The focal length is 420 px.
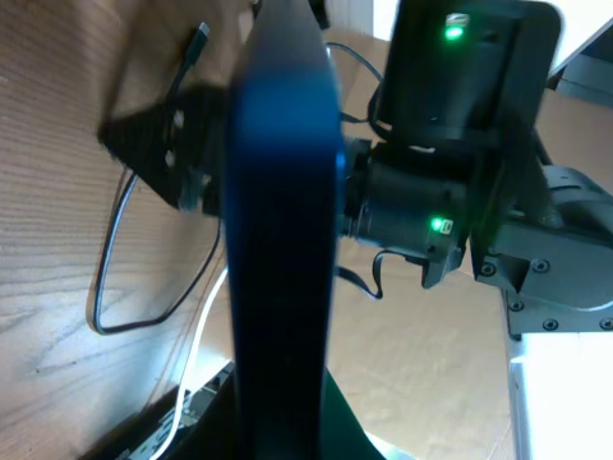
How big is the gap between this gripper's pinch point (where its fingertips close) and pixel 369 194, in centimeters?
12.2

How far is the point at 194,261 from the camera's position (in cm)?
47.3

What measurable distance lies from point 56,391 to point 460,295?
79.4 centimetres

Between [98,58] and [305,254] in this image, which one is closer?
[305,254]

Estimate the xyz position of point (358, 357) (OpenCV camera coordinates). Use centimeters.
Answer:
(11.5, 28.6, 94.0)

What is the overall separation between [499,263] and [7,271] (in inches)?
9.76

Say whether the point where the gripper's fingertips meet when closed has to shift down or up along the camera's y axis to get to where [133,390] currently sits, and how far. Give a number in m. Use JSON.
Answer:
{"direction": "down", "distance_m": 0.148}

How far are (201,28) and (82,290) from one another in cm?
20.6

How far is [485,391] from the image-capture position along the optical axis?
2.932 ft

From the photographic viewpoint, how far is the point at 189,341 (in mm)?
585

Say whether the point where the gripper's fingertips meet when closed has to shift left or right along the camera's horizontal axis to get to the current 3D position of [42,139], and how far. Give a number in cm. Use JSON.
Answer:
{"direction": "left", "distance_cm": 12.8}

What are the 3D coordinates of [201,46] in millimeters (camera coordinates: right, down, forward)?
(-78, -136, 303)

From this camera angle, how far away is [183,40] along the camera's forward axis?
281 mm

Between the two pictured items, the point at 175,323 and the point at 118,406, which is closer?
the point at 118,406

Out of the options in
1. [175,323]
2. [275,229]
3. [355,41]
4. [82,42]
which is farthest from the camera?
[355,41]

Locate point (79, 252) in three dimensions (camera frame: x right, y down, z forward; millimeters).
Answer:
(-150, 15, 267)

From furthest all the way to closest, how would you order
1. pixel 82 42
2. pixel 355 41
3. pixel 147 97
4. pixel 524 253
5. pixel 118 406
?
pixel 355 41, pixel 118 406, pixel 147 97, pixel 82 42, pixel 524 253

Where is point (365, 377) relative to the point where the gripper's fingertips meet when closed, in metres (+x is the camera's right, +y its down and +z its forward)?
(0.138, 0.297, 0.842)

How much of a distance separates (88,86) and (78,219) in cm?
8.3

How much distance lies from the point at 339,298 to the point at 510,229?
2.589ft

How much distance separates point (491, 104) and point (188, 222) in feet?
1.022

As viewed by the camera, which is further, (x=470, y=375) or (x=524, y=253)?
(x=470, y=375)

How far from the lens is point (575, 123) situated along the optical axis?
34.05 inches

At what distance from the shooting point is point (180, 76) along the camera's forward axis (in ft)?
0.970

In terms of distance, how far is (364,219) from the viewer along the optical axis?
205 millimetres

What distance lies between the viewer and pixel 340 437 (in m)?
0.060

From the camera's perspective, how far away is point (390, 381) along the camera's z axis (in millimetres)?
929
